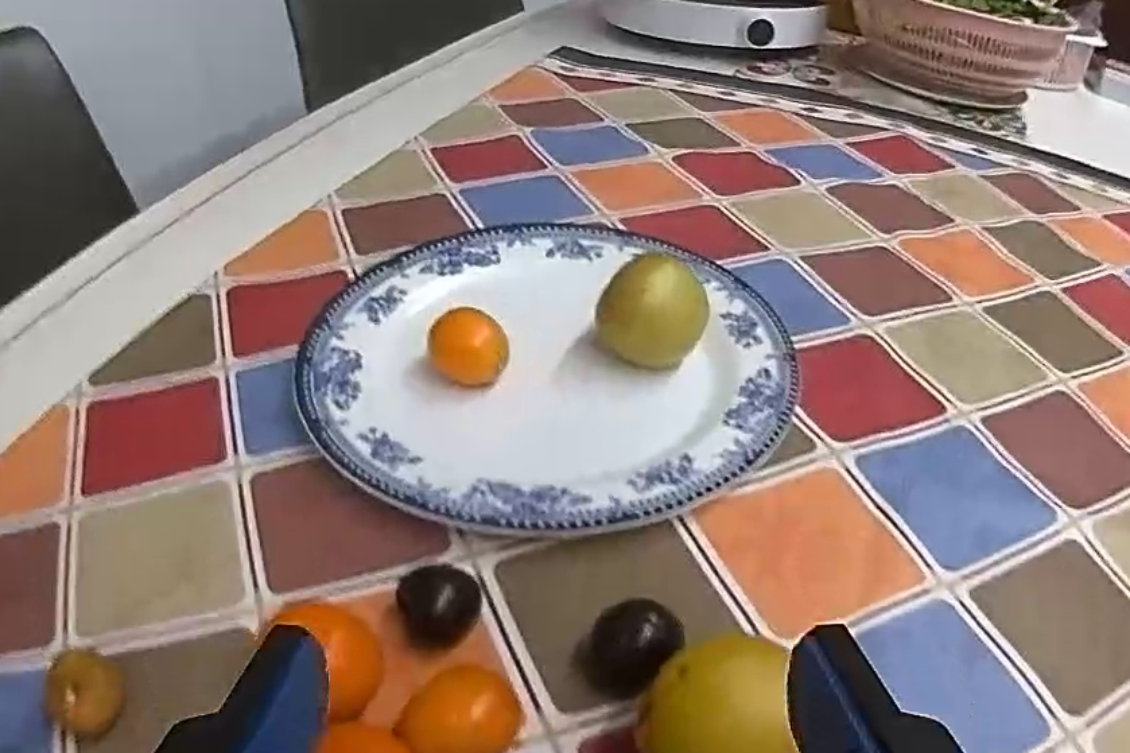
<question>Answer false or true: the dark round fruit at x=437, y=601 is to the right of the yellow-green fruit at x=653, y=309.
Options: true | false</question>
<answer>false</answer>
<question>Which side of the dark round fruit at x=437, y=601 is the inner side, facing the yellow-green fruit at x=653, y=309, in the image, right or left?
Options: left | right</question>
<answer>right</answer>
